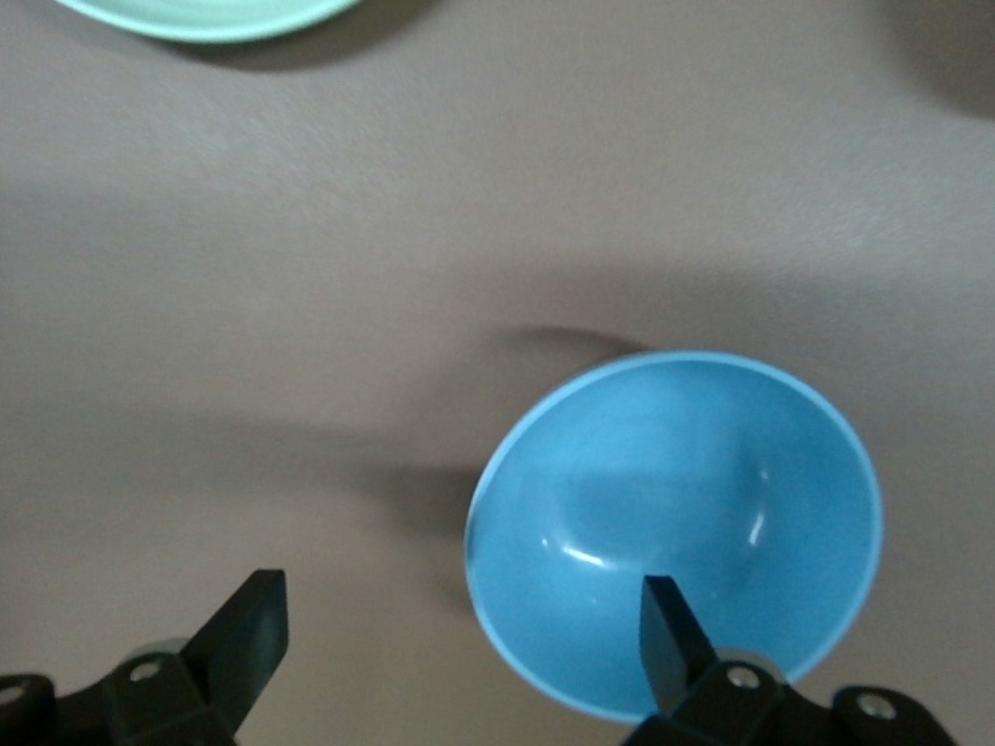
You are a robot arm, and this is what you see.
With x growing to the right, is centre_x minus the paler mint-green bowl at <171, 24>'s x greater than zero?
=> Yes.
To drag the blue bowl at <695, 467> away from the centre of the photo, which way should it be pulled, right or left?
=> Right.
